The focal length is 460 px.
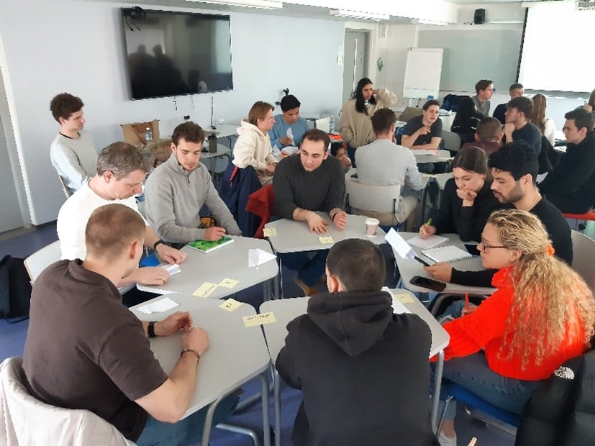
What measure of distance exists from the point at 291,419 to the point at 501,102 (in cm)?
935

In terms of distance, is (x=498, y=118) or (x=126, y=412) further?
(x=498, y=118)

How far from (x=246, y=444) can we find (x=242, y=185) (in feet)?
6.69

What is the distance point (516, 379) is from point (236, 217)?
7.92ft

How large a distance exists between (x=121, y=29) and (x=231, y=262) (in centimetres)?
440

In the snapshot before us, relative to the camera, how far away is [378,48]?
11039 mm

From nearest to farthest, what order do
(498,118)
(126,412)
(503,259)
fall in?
(126,412) → (503,259) → (498,118)

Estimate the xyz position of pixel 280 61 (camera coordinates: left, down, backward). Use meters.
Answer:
(0.30, -2.93, -8.30)

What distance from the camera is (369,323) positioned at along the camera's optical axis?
52.5 inches

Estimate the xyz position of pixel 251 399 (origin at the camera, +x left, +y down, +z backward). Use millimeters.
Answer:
(268, 1029, -2662)

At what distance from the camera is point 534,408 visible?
69.3 inches

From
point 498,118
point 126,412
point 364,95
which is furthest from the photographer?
point 498,118

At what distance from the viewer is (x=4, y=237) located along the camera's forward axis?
16.3 feet

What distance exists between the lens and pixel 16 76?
471 cm

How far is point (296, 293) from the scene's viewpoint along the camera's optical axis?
3902 mm

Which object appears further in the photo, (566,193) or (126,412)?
(566,193)

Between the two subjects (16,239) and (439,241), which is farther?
(16,239)

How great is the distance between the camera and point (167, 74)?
6.22 m

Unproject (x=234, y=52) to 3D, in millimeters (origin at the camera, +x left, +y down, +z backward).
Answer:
(1003, -2738, -7324)

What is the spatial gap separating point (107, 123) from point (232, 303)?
174 inches

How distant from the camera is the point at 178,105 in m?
6.65

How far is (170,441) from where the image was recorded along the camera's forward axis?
1.77 meters

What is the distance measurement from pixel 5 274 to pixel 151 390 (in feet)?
8.67
